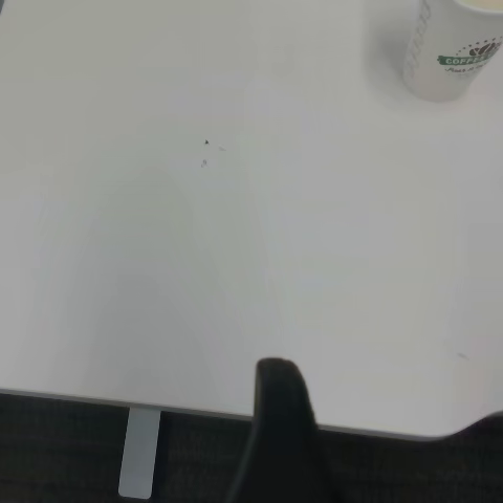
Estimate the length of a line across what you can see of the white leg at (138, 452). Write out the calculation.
Real size ≈ 6.5 cm
Endpoints: (123, 451), (156, 455)
Size in pixels = √((156 - 123)² + (455 - 451)²) = 33 px
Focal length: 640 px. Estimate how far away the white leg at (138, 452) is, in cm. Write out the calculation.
Depth = focal length × real size / size in pixels = 640 × 6.5 / 33 = 126.1 cm
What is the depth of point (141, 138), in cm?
59.3
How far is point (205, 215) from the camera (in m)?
0.56
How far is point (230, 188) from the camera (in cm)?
56.6
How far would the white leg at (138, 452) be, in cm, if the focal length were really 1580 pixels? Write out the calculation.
Depth = focal length × real size / size in pixels = 1580 × 6.5 / 33 = 311.2 cm
